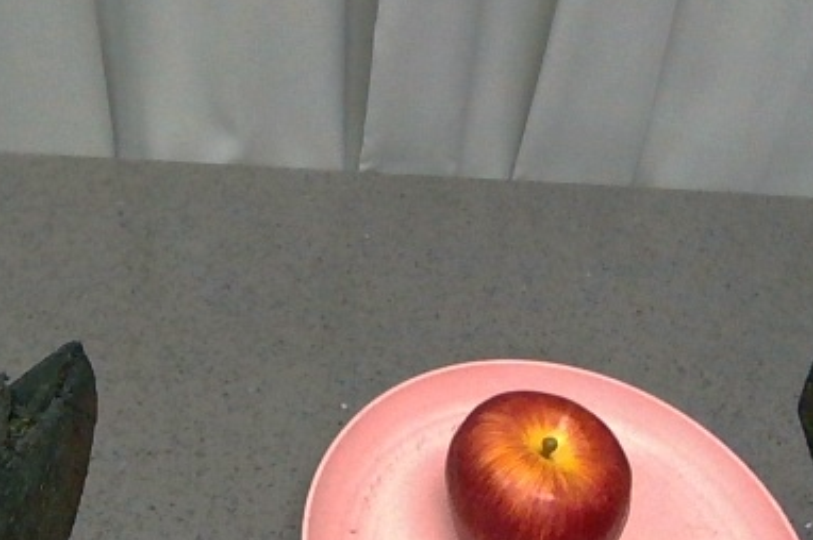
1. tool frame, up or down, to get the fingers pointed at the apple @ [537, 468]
Down.
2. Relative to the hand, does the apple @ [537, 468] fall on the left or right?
Right.
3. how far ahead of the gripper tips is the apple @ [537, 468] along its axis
Approximately 17.8 cm.
